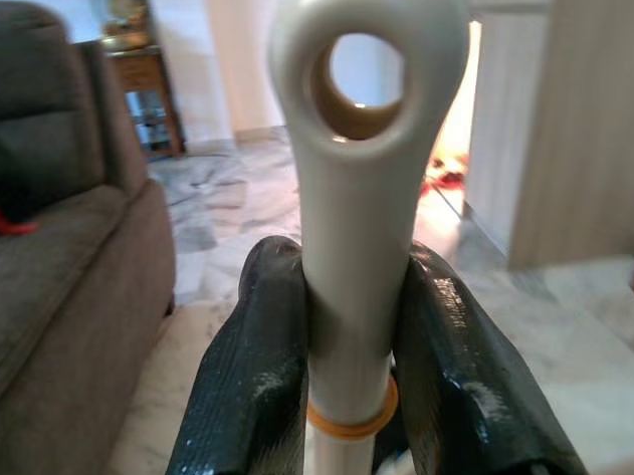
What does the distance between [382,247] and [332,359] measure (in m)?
0.030

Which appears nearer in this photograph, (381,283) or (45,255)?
(381,283)

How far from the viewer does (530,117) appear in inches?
43.34

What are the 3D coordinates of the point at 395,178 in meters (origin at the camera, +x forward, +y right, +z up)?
(0.063, 0.012, 0.009)

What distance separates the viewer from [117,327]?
86.4 cm

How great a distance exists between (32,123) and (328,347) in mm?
990

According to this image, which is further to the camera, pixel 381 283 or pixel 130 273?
pixel 130 273

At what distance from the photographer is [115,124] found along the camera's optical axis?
3.239 feet

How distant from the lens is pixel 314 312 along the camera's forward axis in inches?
3.23

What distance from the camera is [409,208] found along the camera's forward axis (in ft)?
0.228

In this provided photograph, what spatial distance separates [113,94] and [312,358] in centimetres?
108.9

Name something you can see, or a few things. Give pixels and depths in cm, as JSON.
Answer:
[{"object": "broom", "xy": [358, 199], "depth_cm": 6.4}]

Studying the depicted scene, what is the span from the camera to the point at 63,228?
804 millimetres

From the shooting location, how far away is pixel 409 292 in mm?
80

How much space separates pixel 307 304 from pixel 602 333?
1.280 meters

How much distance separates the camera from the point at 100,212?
86.7cm

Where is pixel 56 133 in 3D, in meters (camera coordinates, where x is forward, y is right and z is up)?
(0.854, -0.543, 0.218)

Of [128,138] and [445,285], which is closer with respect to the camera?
[445,285]
